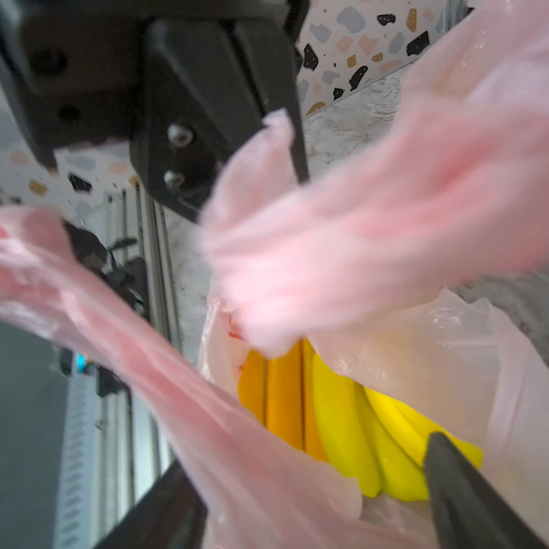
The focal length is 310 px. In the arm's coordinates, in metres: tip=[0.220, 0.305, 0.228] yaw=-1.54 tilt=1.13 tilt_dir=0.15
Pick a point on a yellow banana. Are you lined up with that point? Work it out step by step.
Yellow banana: pixel (403, 479)
Going straight down, the gripper lands at: (373, 490)
Offset right in the image ≈ 0.019 m
Offset up in the image ≈ 0.005 m
Image right, in the arm's axes = (cos(yaw), sin(yaw)) = (cos(-1.54), sin(-1.54)) = (0.031, -1.000)
Image up, in the arm's axes = (-sin(yaw), cos(yaw)) = (1.000, 0.031)
Move = offset right · image right + offset up · image up = 0.019 · (0.031, -1.000) + 0.005 · (1.000, 0.031) = (0.006, -0.019) m
Target = tip + move = (0.220, 0.305) + (0.006, -0.019) = (0.226, 0.286) m
Distance to move = √(0.006² + (-0.019)²) = 0.01992 m
Lined up (within 0.02 m)? 0.01992 < 0.02, so yes
